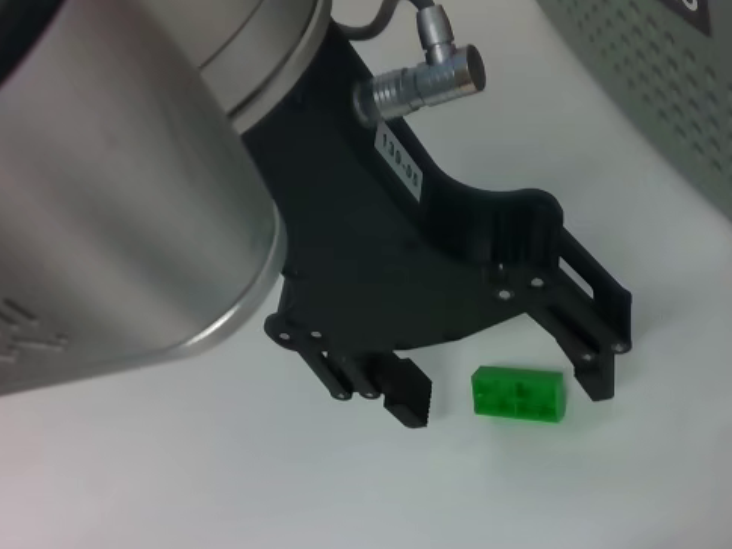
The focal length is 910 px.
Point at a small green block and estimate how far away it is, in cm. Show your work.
Location: (519, 392)
Edges: (471, 389), (565, 397)
Size in pixels = √((565 - 471)² + (397 - 389)²) = 94 px
Actual size ≈ 3.4 cm
Distance = focal length · actual size / size in pixels = 910 · 3.4 / 94 = 32.9 cm
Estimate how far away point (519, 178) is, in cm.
38.4
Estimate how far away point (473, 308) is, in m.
0.24
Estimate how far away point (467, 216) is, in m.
0.23
